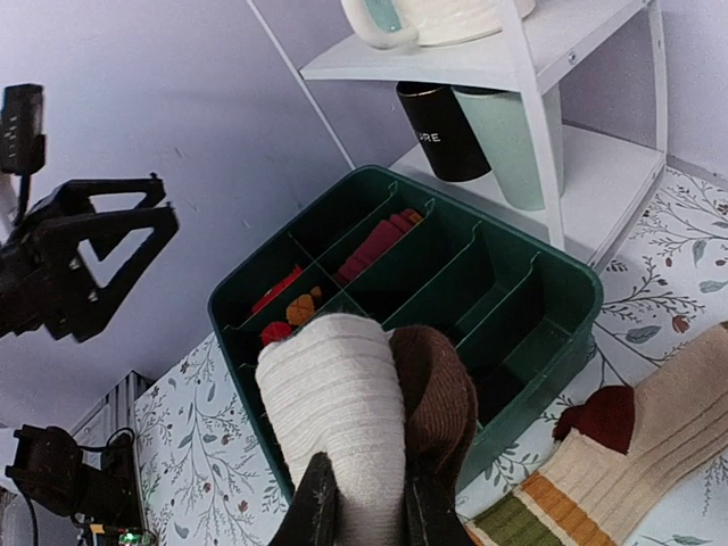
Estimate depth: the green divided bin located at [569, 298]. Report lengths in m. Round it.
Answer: ~0.25 m.
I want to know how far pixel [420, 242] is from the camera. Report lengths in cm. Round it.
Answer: ~35 cm.
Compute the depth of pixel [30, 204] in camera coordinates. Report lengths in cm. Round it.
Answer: ~36 cm.
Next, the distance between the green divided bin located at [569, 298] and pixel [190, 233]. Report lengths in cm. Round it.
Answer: ~46 cm.
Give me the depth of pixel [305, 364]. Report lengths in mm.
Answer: ~99 mm.
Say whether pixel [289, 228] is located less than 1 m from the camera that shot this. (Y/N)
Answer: Y.
